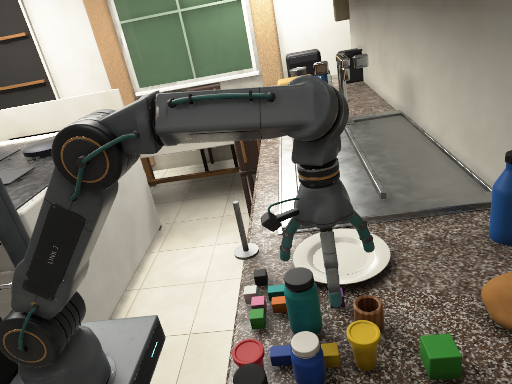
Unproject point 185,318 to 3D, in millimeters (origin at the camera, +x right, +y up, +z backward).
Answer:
(-413, -740, -2275)

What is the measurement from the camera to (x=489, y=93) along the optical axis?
1072 mm

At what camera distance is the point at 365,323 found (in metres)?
0.683

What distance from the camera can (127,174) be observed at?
286.6 centimetres

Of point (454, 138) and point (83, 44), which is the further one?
point (83, 44)

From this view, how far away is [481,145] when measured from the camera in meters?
1.161

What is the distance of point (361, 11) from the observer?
2.629m

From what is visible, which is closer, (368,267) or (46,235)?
(46,235)

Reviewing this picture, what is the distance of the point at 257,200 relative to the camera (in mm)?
1379

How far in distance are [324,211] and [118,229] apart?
2325mm

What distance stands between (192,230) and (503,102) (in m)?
2.580

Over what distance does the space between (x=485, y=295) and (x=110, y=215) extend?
2281mm

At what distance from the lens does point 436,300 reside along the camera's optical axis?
0.801 metres

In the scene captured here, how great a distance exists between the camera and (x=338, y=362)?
69.2cm

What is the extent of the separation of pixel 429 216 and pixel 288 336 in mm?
561

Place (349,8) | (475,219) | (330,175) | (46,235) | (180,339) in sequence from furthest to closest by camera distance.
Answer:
(349,8) > (180,339) > (475,219) > (46,235) > (330,175)

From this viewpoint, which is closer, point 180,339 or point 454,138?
point 454,138

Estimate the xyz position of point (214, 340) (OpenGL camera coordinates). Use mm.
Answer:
(-222, -794, -2077)

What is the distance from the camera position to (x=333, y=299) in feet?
1.797

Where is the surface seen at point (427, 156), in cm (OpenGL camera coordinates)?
(63.9, 13.2, -144.7)

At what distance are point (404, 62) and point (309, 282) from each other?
1.462 meters

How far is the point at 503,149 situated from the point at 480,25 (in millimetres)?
349

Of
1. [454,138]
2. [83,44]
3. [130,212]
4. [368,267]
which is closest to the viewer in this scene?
[368,267]
